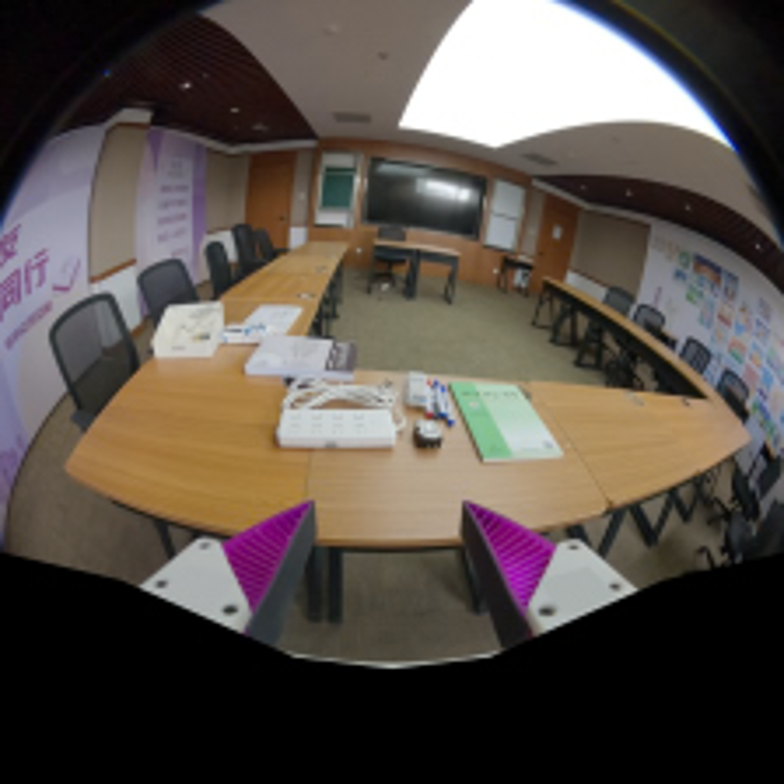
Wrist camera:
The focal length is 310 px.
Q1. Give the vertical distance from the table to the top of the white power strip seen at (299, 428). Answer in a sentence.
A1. Its top is 3.1 cm up.

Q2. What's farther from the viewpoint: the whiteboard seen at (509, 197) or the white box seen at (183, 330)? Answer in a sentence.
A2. The whiteboard is farther.

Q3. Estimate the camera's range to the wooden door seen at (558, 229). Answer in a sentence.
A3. It's roughly 530.2 cm from the lens.

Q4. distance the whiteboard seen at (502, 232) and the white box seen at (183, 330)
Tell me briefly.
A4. Straight line: 612.2 cm.

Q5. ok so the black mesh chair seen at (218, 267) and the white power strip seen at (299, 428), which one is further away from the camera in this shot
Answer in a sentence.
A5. The black mesh chair lies farther out.

